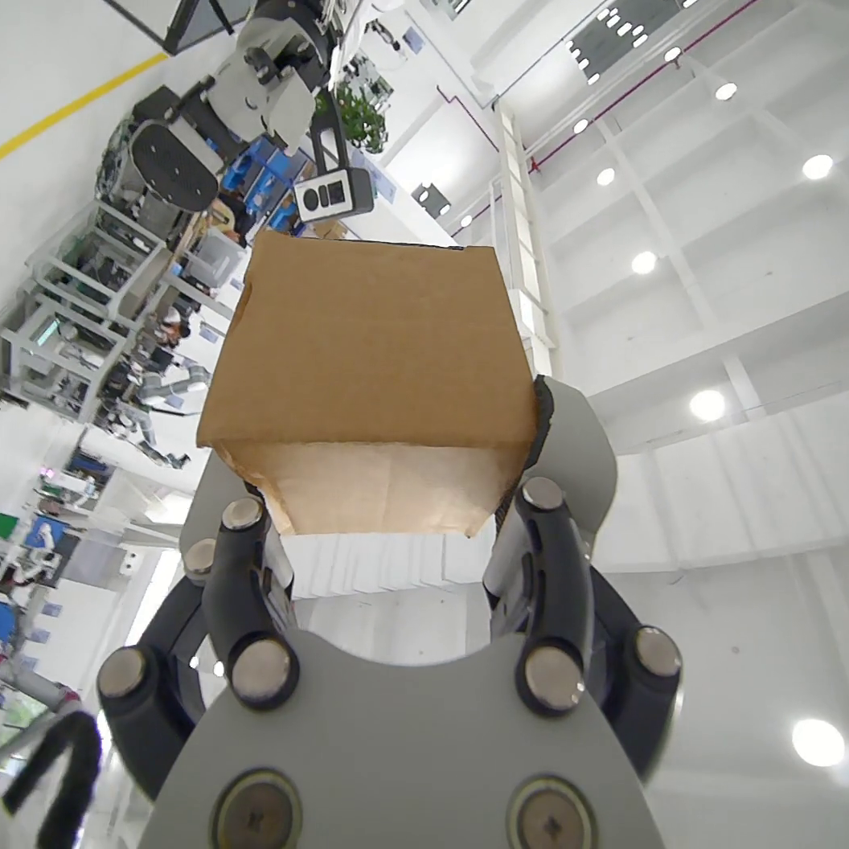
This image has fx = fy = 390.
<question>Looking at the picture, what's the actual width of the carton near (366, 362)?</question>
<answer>~7.9 cm</answer>
